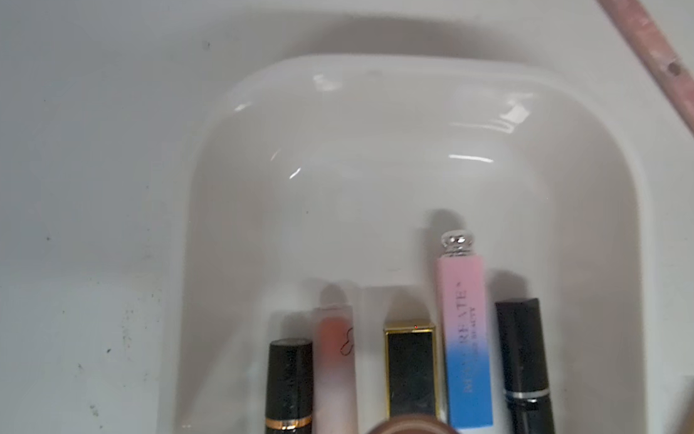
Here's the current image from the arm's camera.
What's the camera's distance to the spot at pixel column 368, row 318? 7.9 inches
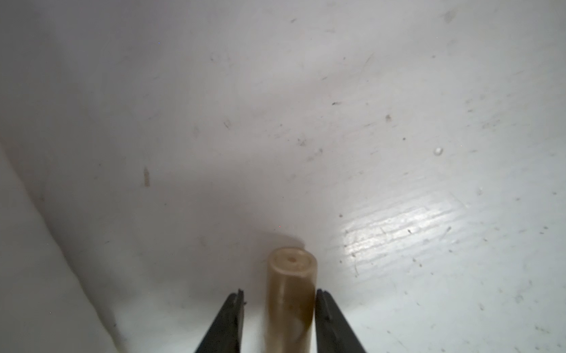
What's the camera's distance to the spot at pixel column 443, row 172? 3.7 inches
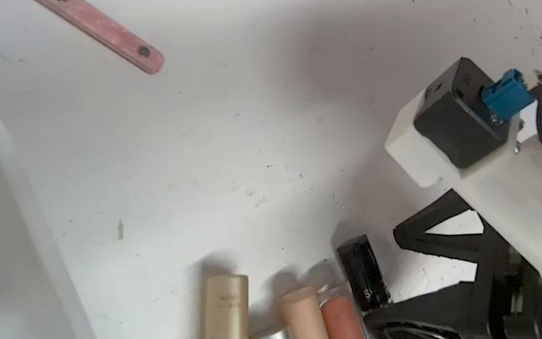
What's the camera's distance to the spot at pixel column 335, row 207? 11.9 inches
